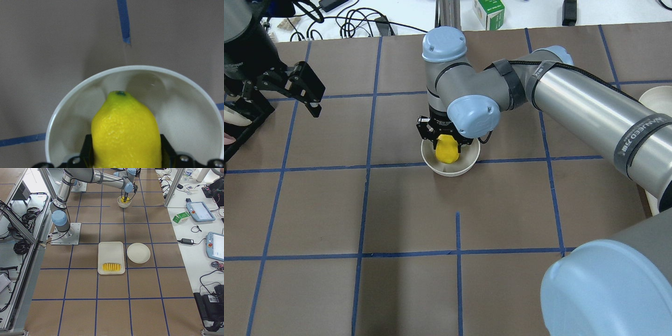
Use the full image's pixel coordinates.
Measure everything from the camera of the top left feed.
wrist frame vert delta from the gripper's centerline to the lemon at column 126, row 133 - up by 2cm
